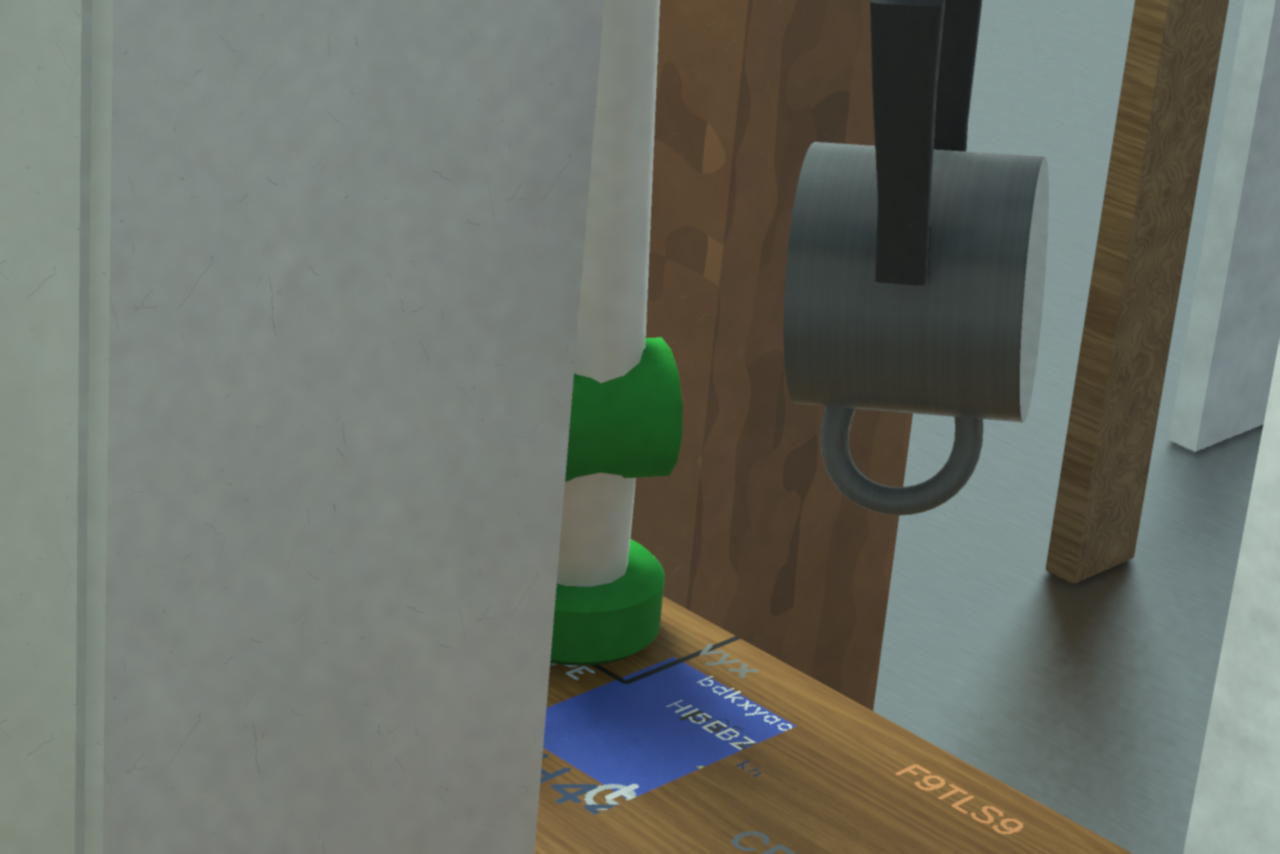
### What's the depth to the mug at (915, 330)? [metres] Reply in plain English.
Roughly 0.989 m.

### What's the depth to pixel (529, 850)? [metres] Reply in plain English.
Roughly 1.067 m.

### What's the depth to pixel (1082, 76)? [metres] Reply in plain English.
Roughly 5.434 m.

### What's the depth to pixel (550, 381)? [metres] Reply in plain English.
Roughly 0.985 m.

